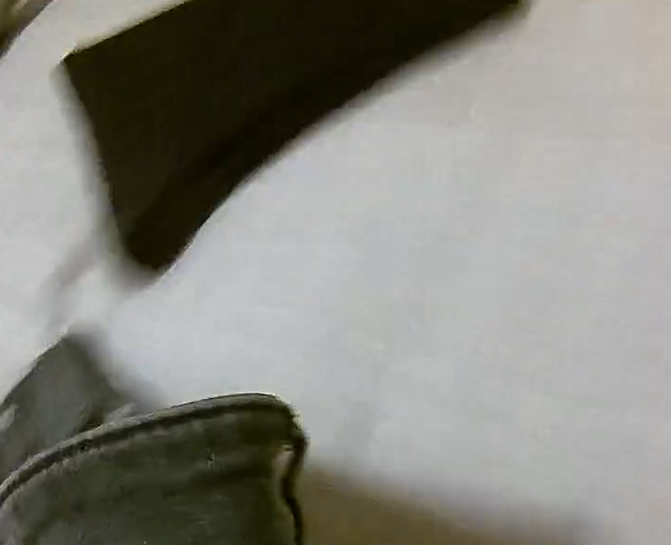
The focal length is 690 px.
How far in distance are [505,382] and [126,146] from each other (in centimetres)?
34.0

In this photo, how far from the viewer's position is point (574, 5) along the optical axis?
1.330 feet

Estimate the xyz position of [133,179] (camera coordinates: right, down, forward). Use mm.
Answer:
(-138, -69, 480)

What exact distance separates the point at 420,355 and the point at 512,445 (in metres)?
0.064

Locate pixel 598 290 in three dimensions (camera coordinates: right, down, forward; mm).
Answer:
(114, 4, 292)

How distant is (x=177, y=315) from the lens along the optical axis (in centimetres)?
41.9

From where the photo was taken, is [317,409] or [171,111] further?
[171,111]

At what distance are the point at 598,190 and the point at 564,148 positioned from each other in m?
0.035

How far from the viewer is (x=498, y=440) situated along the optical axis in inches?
10.82

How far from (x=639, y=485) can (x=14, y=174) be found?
603mm

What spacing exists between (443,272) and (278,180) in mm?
142

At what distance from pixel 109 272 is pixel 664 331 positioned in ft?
1.205

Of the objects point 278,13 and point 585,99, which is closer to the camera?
point 585,99

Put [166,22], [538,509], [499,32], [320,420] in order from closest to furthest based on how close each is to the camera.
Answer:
[538,509] < [320,420] < [499,32] < [166,22]

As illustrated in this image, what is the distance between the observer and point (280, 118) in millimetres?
439

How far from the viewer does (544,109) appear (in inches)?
14.45

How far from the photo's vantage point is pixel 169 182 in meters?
0.456

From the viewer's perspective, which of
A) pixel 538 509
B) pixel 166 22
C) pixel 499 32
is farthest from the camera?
pixel 166 22

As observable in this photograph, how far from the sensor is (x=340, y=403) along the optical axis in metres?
0.322

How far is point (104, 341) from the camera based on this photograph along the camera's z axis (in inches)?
17.39

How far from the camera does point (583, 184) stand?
0.326m

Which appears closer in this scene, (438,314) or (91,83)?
(438,314)

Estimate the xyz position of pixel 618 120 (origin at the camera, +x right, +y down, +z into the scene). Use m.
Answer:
(0.145, -0.083, 0.338)
